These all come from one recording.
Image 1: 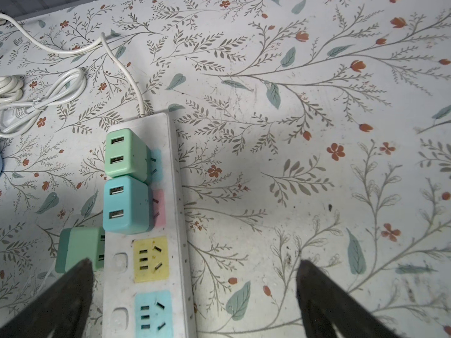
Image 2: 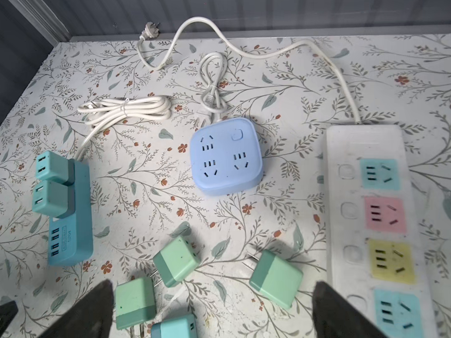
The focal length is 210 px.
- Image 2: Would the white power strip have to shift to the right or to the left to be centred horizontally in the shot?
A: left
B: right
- A
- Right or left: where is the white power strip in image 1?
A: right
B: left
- B
